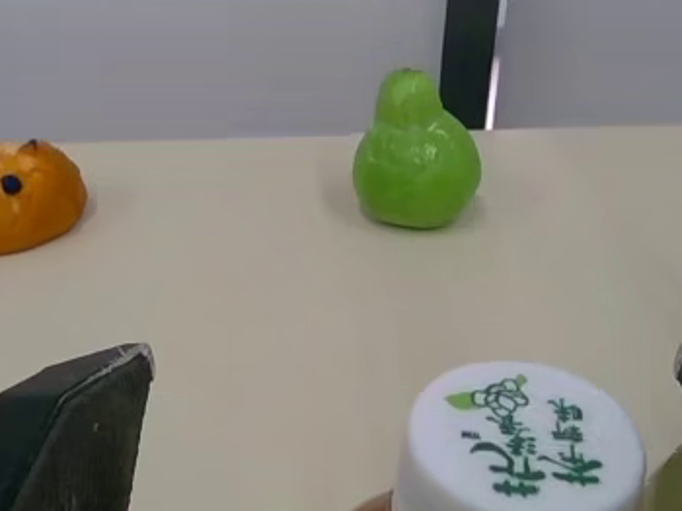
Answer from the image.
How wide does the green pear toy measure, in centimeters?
It's about 6.8 cm across.
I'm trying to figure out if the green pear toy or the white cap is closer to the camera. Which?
The closer one is the white cap.
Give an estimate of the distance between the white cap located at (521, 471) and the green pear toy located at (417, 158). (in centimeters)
34.4 cm or so.
